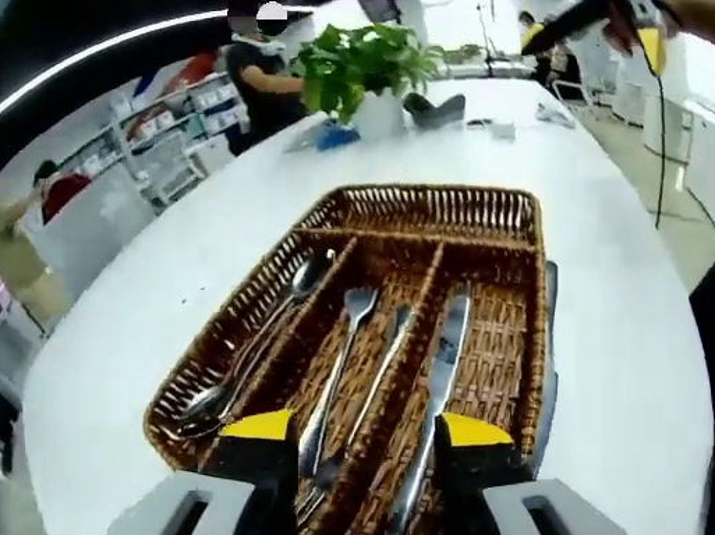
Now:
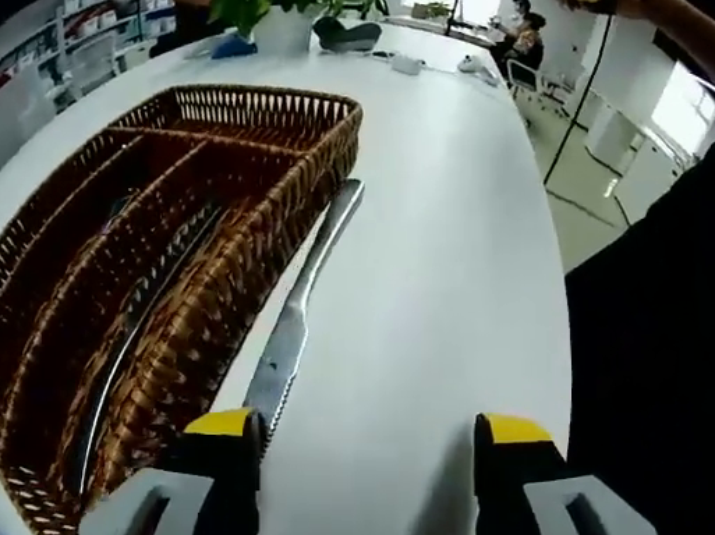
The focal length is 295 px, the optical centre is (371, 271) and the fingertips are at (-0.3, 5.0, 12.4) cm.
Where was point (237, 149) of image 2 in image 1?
[474, 248]
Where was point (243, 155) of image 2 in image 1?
[479, 252]
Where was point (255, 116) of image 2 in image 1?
[441, 211]
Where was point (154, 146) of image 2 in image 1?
[374, 247]
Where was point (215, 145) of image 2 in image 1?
[452, 245]
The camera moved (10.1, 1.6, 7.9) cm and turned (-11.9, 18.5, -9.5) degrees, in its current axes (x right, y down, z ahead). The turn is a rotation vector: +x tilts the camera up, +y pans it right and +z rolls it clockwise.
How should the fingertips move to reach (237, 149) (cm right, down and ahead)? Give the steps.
Same point in image 1: (474, 248)
Lens distortion: too large to triangulate
Estimated depth ≈ 16.4 cm
Right of the camera ≈ -8.6 cm
Down from the camera ≈ -7.9 cm
Offset = (right, down, depth) - fingertips = (-8.6, -7.9, 16.4) - (-0.3, 5.0, 12.4) = (-8.3, -12.9, 4.0) cm
Between the fingers? no
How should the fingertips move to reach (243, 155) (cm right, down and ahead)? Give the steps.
Same point in image 1: (479, 252)
Lens distortion: too large to triangulate
Estimated depth ≈ 16.6 cm
Right of the camera ≈ -8.2 cm
Down from the camera ≈ -7.5 cm
Offset = (right, down, depth) - fingertips = (-8.2, -7.5, 16.6) - (-0.3, 5.0, 12.4) = (-7.9, -12.5, 4.2) cm
Between the fingers? no
